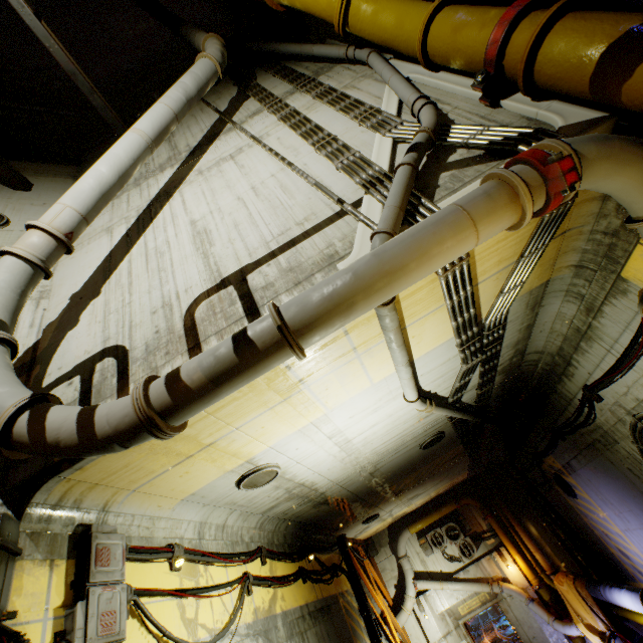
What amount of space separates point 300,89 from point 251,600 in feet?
36.2

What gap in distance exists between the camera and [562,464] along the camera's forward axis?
9992 millimetres

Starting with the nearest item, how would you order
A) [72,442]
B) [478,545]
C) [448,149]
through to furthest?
[72,442] < [448,149] < [478,545]

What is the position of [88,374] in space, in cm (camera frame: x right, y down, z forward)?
(-321, 73, 443)

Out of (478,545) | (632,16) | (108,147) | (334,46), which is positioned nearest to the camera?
(632,16)

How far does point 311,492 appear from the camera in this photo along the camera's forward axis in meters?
8.16

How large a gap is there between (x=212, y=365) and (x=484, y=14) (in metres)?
5.92

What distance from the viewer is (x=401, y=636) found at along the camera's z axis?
47.3ft

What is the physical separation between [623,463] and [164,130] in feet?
39.5

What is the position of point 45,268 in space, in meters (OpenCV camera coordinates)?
(-4.00, -0.76, 4.66)

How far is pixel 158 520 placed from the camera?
17.1ft

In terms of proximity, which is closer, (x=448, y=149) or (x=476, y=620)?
(x=448, y=149)

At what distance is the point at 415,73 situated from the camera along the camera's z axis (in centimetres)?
601

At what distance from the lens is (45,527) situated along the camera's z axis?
376 centimetres

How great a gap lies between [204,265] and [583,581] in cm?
1526

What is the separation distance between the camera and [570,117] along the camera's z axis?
3947 millimetres

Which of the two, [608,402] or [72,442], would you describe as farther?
[608,402]

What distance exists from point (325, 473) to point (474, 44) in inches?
329

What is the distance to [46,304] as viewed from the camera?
5.95 m

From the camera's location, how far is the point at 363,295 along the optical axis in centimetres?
299

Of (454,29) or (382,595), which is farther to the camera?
(382,595)

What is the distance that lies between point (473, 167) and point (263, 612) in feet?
28.8

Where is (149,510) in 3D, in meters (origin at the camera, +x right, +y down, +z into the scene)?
(-2.72, 2.98, 5.07)
